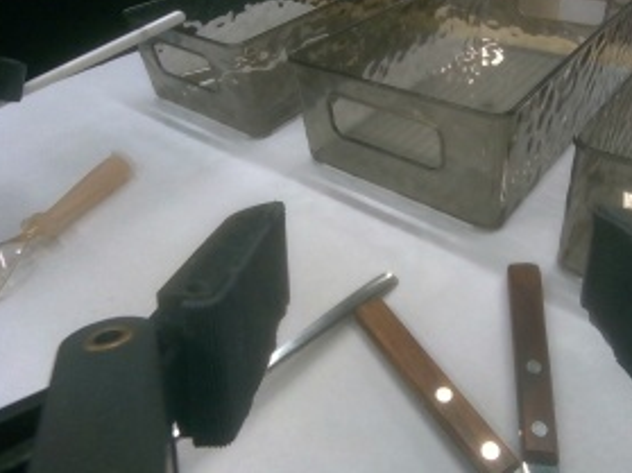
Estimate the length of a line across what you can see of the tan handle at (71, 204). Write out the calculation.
Real size ≈ 7.2 cm
Edge pixels: (38, 232), (125, 162)
Size in pixels = √((125 − 38)² + (232 − 162)²) = 112 px
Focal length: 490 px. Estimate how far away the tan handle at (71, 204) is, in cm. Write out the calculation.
Distance from the camera = focal length × real size ÷ size in pixels = 490 × 7.2 ÷ 112 = 31.5 cm
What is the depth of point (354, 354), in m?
0.227
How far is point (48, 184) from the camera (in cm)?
35.5
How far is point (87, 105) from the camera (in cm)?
45.2
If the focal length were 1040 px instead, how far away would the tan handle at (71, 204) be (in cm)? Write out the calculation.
Distance from the camera = focal length × real size ÷ size in pixels = 1040 × 7.2 ÷ 112 = 66.9 cm
